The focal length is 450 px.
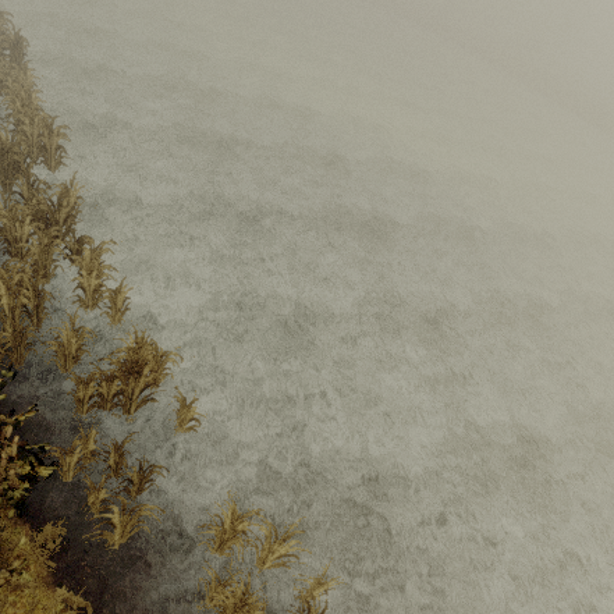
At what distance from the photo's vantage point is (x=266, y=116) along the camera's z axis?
2233cm

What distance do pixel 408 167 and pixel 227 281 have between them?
14.6 m

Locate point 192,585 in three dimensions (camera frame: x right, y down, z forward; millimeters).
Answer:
(-1906, 4665, 7761)

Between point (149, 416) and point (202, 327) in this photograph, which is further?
point (202, 327)

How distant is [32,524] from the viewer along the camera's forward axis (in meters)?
7.61

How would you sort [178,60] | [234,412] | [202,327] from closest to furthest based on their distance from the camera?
[234,412] → [202,327] → [178,60]

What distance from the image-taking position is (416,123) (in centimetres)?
3011

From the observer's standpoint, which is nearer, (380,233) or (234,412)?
(234,412)

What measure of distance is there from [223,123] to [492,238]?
13.5 metres

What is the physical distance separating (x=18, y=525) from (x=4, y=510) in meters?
0.36

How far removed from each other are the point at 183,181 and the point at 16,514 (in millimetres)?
11708

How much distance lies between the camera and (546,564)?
10.0m

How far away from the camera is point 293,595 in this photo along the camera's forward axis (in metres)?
8.13

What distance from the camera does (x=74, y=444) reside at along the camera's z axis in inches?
297

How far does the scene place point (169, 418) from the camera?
9.70m

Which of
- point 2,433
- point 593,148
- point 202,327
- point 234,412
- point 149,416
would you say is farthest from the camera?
point 593,148

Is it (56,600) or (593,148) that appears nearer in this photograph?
(56,600)

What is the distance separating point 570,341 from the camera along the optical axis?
54.3ft

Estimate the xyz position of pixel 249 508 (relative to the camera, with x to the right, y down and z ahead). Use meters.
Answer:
(-1.10, 3.93, 8.93)

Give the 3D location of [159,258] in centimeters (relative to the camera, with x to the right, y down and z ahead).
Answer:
(-424, -144, 1298)

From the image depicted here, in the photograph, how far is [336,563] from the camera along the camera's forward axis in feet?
28.6
